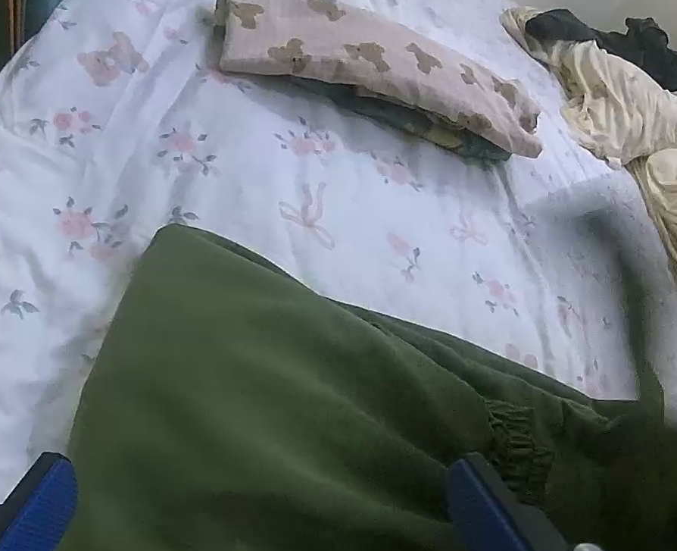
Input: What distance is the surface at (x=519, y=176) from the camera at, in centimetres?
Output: ~51.2 cm.
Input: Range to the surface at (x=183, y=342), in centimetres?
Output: ~19.6 cm.
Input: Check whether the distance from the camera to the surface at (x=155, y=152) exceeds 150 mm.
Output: Yes.
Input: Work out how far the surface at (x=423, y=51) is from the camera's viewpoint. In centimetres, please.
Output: ~44.0 cm.
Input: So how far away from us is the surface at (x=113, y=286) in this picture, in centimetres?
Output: ~23.8 cm.
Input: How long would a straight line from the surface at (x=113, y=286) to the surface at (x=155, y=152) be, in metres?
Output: ~0.119 m.
